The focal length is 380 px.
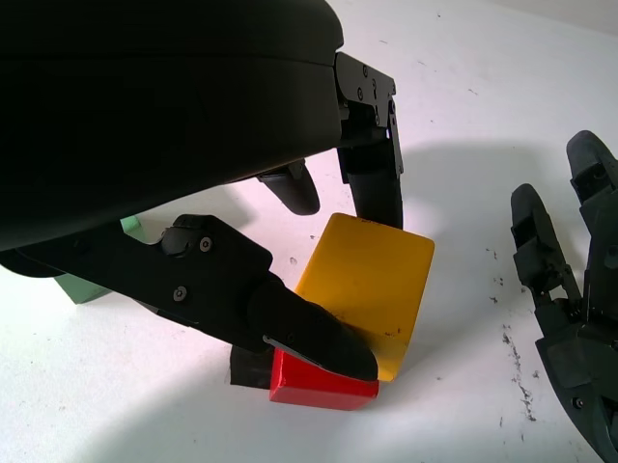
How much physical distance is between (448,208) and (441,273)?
6.3 cm

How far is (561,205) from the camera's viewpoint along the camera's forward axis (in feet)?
1.134

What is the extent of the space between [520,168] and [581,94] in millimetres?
177

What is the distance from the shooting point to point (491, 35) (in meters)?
0.471

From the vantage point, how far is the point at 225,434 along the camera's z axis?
0.200m

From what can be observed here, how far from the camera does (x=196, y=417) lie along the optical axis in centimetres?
20.2

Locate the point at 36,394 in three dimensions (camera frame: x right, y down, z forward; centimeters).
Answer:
(-14.0, 8.5, 19.3)

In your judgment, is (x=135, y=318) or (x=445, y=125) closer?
(x=135, y=318)

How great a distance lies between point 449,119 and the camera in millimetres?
378

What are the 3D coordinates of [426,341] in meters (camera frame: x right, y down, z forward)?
(0.079, 0.075, 0.253)

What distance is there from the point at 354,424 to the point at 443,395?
6.2 centimetres

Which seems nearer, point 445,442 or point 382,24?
point 445,442

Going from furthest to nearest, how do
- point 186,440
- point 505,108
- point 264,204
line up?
point 505,108
point 264,204
point 186,440

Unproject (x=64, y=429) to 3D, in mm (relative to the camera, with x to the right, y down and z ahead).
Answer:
(-122, 100, 188)

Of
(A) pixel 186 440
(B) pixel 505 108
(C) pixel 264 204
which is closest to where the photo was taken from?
(A) pixel 186 440

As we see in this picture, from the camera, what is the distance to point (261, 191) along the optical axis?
0.949 ft

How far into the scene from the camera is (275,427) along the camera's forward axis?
8.13 inches

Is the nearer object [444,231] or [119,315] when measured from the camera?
[119,315]

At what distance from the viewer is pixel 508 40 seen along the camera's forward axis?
0.474m

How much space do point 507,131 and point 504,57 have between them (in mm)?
132

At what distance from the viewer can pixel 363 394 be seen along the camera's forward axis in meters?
0.181

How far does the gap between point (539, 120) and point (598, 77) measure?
14.9 cm

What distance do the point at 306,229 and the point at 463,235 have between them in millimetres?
130
